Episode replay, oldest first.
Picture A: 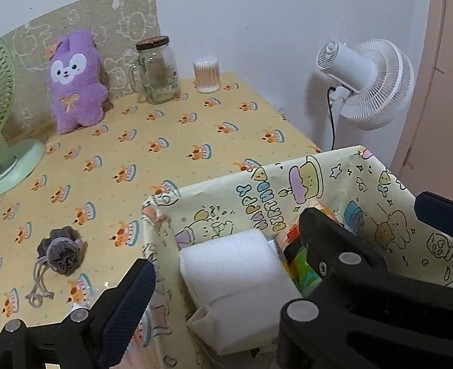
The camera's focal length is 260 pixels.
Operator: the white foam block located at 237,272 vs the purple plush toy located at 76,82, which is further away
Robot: The purple plush toy lies farther out.
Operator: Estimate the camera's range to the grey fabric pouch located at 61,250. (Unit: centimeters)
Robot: Roughly 23.1 centimetres from the viewpoint.
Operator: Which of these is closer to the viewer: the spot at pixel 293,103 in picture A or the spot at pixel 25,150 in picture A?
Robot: It's the spot at pixel 25,150 in picture A.
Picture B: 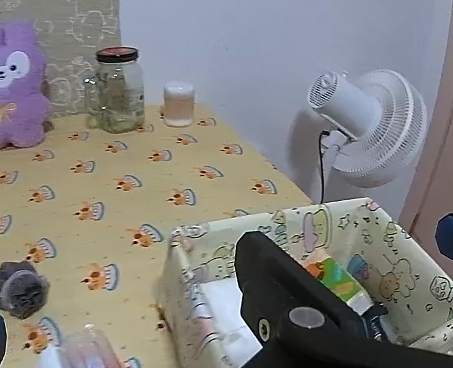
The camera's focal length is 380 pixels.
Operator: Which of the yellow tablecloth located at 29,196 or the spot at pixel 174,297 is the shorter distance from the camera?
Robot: I'd say the spot at pixel 174,297.
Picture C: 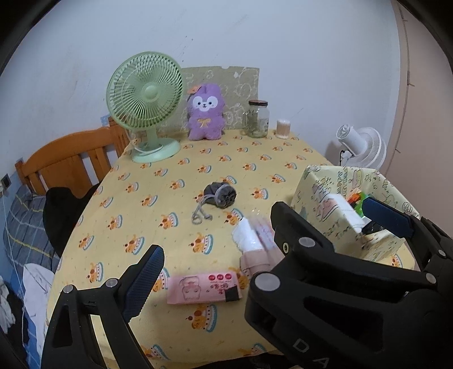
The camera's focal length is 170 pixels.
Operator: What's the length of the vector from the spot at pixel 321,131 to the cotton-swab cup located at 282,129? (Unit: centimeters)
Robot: It's about 32.4 centimetres.
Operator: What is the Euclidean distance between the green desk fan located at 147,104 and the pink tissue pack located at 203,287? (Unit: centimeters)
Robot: That's roughly 40.7 centimetres.
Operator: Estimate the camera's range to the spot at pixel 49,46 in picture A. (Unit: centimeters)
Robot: Looks like 44.5 centimetres.
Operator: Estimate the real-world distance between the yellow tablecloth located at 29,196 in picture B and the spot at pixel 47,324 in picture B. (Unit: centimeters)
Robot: Estimated: 21.9 centimetres.
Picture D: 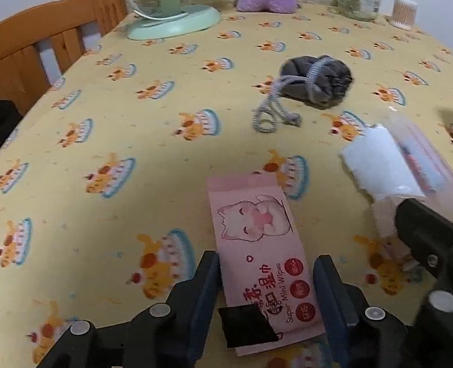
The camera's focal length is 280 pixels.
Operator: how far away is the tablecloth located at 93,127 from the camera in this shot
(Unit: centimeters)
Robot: Somewhere near 22.4 centimetres.
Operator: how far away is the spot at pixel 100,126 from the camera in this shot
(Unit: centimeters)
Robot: Roughly 22.3 centimetres.
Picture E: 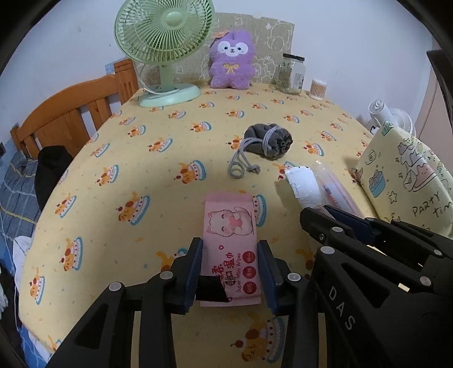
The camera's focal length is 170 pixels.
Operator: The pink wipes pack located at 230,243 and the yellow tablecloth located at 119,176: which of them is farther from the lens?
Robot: The yellow tablecloth is further away.
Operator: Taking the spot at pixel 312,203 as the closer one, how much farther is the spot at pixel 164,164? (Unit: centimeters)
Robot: Roughly 6.6 centimetres farther from the camera.
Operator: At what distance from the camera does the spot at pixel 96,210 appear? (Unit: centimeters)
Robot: Approximately 15.2 centimetres.
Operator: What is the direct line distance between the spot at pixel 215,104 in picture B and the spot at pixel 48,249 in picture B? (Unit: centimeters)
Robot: Roughly 55.5 centimetres in a straight line.
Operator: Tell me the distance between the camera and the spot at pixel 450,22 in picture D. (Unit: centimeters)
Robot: Close to 47.7 centimetres.
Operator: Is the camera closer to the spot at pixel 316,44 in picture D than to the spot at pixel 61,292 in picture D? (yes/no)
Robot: no
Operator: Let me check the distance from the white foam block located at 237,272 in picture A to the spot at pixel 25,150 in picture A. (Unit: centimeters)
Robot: Close to 53.2 centimetres.
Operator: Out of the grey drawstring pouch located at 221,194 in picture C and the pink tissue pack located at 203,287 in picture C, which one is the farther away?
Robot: The grey drawstring pouch.
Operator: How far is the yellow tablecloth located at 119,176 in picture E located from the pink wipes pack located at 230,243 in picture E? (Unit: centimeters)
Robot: Just about 16.8 centimetres.
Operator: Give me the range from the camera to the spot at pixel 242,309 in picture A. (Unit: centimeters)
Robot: Estimated at 14.9 centimetres.
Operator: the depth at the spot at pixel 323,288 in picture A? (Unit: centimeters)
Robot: About 6.3 centimetres.
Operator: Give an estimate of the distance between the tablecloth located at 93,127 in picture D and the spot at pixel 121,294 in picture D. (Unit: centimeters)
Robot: Estimated: 16.0 centimetres.
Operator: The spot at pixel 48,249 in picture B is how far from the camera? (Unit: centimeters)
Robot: About 37.1 centimetres.
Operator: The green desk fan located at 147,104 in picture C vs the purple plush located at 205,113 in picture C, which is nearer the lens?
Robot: It looks like the green desk fan is nearer.
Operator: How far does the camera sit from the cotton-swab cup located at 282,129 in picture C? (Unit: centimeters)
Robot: Depth: 61.5 centimetres.
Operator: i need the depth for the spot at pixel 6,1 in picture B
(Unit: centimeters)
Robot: Maybe 52.8 centimetres.
